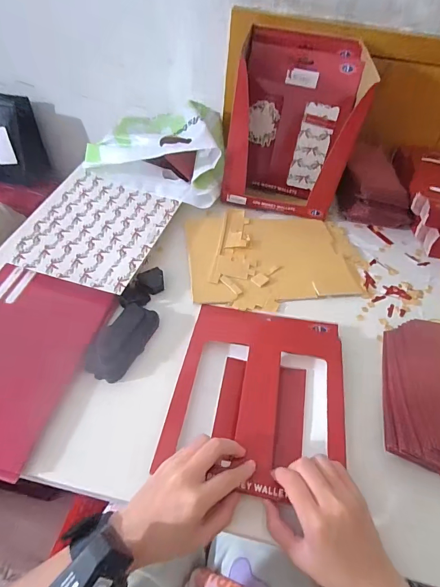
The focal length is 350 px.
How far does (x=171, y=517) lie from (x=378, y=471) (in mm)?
224

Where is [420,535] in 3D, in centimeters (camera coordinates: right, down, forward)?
(19.6, 23.6, 34.6)

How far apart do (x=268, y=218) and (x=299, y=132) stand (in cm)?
16.7

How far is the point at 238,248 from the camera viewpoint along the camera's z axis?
58.4 cm

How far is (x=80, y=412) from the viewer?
0.400m

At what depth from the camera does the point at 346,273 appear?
573mm

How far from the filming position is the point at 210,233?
1.996 feet

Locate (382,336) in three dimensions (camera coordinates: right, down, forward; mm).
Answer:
(230, 61, 502)

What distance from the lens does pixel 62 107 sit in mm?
871

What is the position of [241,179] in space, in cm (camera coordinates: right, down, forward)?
(3.9, -20.3, 63.0)

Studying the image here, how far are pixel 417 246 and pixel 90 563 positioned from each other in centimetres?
66.4

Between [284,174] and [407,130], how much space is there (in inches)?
10.94

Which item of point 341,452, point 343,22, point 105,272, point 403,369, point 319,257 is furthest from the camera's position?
point 343,22

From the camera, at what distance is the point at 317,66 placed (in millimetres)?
612

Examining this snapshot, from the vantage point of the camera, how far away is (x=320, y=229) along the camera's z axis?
0.641 metres

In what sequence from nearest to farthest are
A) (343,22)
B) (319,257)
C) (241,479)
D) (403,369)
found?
1. (241,479)
2. (403,369)
3. (319,257)
4. (343,22)

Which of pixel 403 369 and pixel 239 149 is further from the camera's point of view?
pixel 239 149

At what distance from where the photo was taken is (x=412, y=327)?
0.489 metres

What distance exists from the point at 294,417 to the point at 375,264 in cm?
32.8

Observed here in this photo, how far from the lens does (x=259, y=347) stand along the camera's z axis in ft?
1.461

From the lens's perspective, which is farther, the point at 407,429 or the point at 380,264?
the point at 380,264

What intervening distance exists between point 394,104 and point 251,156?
0.302m
